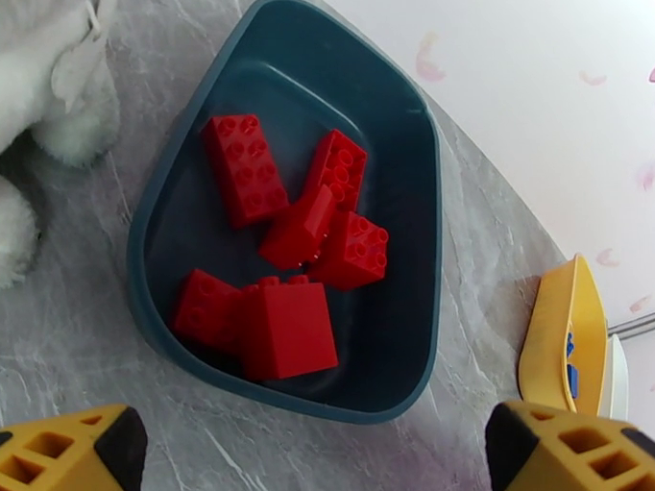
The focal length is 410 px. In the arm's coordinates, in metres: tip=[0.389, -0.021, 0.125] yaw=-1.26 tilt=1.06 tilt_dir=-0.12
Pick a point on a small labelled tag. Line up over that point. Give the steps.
Small labelled tag: pixel (77, 63)
Where the gripper would land: (177, 411)
Error right in the image ≈ -0.084 m
Error up in the image ≈ 0.105 m
Image right, in the arm's axes = (cos(yaw), sin(yaw)) = (cos(-1.26), sin(-1.26)) = (0.306, -0.952)
Image up, in the arm's axes = (-sin(yaw), cos(yaw)) = (0.952, 0.306)
Move = error right × image right + error up × image up = -0.084 × (0.306, -0.952) + 0.105 × (0.952, 0.306) = (0.074, 0.112) m
Target = tip + move = (0.389, -0.021) + (0.074, 0.112) = (0.463, 0.091) m
Distance to move = √(0.074² + 0.112²) = 0.134 m
Lined up to begin with (within 0.02 m)? 0.134 ≥ 0.02, so no
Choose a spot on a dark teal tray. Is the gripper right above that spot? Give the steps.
Dark teal tray: pixel (290, 65)
Where the gripper would land: (177, 411)
Error right in the image ≈ 0.044 m
Error up in the image ≈ 0.239 m
Image right, in the arm's axes = (cos(yaw), sin(yaw)) = (cos(-1.26), sin(-1.26)) = (0.306, -0.952)
Image up, in the arm's axes = (-sin(yaw), cos(yaw)) = (0.952, 0.306)
Move = error right × image right + error up × image up = 0.044 × (0.306, -0.952) + 0.239 × (0.952, 0.306) = (0.241, 0.031) m
Target = tip + move = (0.389, -0.021) + (0.241, 0.031) = (0.630, 0.010) m
Distance to move = √(0.241² + 0.031²) = 0.243 m
Lined up (within 0.02 m)? 0.243 ≥ 0.02, so no
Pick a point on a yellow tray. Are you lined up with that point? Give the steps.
Yellow tray: pixel (568, 305)
Where the gripper would land: (177, 411)
Error right in the image ≈ 0.388 m
Error up in the image ≈ 0.093 m
Image right, in the arm's axes = (cos(yaw), sin(yaw)) = (cos(-1.26), sin(-1.26)) = (0.306, -0.952)
Image up, in the arm's axes = (-sin(yaw), cos(yaw)) = (0.952, 0.306)
Move = error right × image right + error up × image up = 0.388 × (0.306, -0.952) + 0.093 × (0.952, 0.306) = (0.207, -0.341) m
Target = tip + move = (0.389, -0.021) + (0.207, -0.341) = (0.596, -0.362) m
Distance to move = √(0.207² + (-0.341)²) = 0.399 m
Lined up (within 0.02 m)? 0.399 ≥ 0.02, so no
